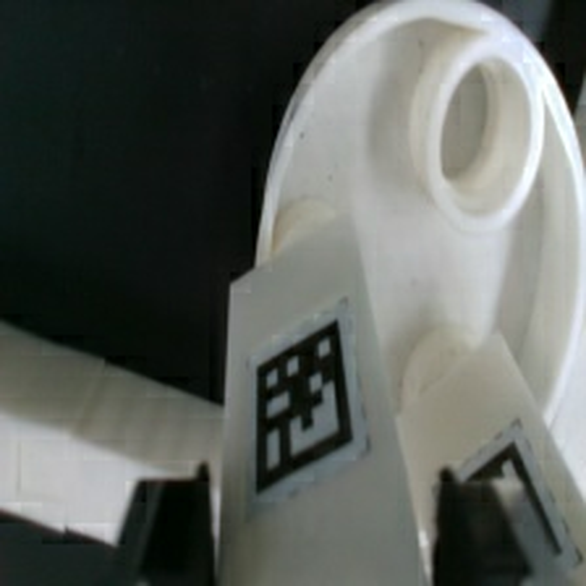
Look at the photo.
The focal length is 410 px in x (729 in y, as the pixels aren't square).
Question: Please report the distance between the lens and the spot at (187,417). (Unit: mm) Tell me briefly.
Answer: 153 millimeters, roughly.

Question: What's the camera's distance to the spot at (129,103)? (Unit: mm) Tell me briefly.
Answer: About 141 millimeters from the camera.

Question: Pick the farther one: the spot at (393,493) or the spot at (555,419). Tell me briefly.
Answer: the spot at (555,419)

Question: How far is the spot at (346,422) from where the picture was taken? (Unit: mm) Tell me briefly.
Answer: Close to 79 millimeters.

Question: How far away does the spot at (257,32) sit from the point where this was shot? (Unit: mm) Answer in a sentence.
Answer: The camera is 137 millimeters from the spot at (257,32).

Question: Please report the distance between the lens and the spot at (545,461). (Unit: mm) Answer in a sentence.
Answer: Its depth is about 105 millimeters.

